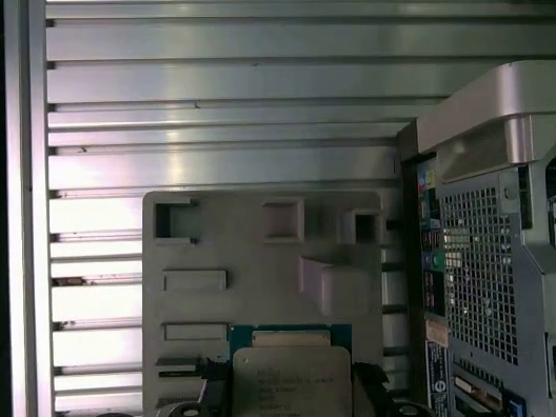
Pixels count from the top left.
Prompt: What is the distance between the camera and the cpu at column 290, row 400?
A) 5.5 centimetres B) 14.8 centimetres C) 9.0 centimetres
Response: B) 14.8 centimetres

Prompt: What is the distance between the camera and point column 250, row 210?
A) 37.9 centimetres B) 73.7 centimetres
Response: A) 37.9 centimetres

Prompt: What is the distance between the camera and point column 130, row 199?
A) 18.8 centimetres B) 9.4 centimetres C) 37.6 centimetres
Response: C) 37.6 centimetres

